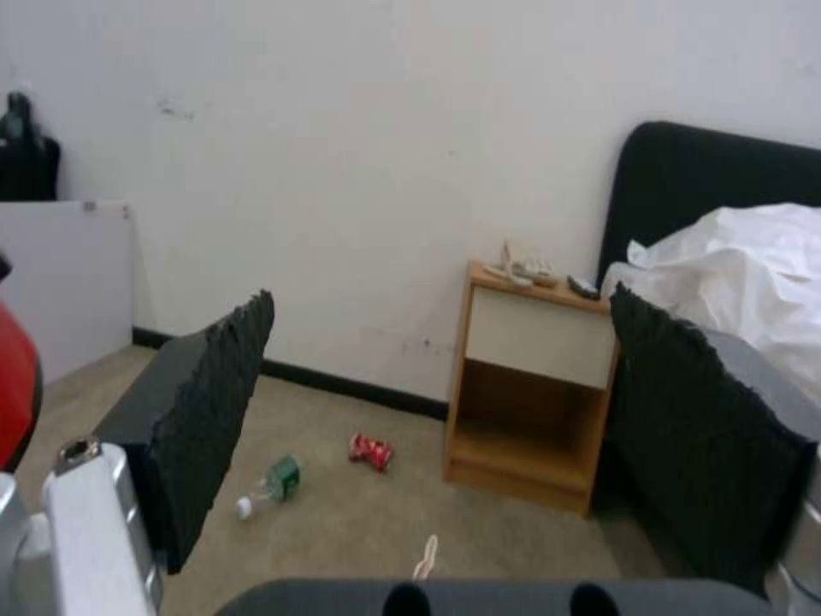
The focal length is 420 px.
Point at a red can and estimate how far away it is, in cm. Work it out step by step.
Position in the image: (372, 449)
Opposite edges: (349, 444), (389, 460)
Size in pixels = √((389 − 349)² + (460 − 444)²) = 43 px
True size ≈ 12.1 cm
Depth = focal length × true size ÷ size in pixels = 420 × 12.1 ÷ 43 = 118.2 cm
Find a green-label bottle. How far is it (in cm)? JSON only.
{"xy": [271, 485], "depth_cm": 96.2}
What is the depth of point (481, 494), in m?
1.16
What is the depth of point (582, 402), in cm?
121.6
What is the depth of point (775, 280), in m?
0.66
